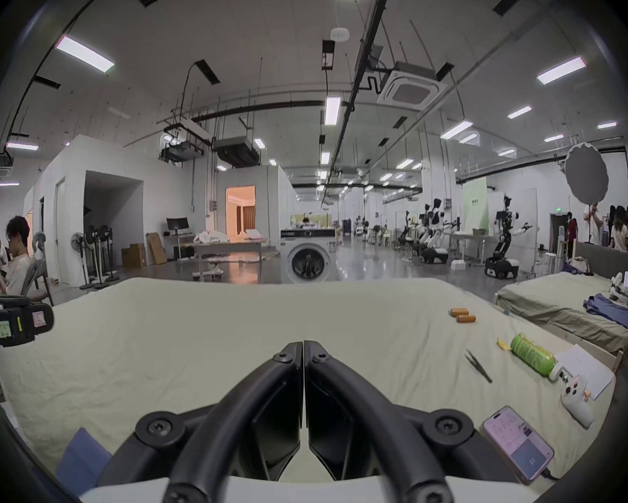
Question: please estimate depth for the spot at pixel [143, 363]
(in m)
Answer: About 0.33 meters

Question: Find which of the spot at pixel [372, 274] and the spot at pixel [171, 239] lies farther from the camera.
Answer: The spot at pixel [171, 239]

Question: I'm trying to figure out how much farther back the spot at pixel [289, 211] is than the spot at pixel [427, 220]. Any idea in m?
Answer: About 2.81 meters

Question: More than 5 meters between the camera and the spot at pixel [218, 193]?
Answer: Yes

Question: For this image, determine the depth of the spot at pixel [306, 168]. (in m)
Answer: About 8.80 meters

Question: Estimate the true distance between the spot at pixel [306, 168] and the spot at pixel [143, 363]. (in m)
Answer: About 9.40 meters

